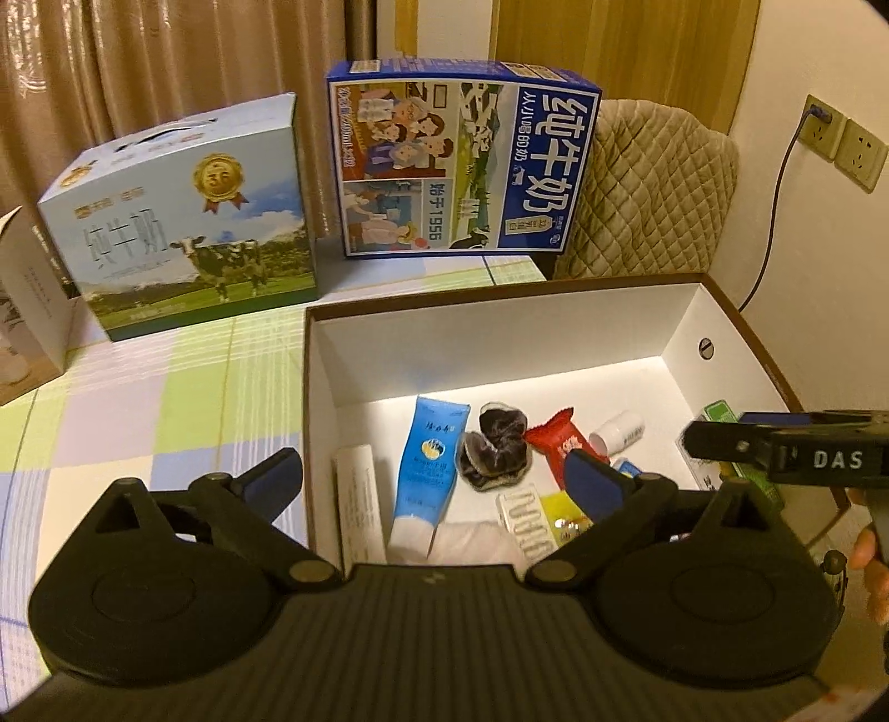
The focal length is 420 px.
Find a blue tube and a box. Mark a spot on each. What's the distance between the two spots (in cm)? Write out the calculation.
Blue tube: at (427, 472), depth ≈ 30.2 cm
Box: at (455, 156), depth ≈ 39.8 cm
Gap in the image plane ≈ 29.5 cm
Depth gap = 39.8 - 30.2 = 9.6 cm
Total distance = √(gap in the image plane² + depth gap²) = √(29.5² + 9.6²) = 31.0 cm
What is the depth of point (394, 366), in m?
0.325
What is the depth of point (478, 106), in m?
0.356
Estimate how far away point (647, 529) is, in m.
0.071
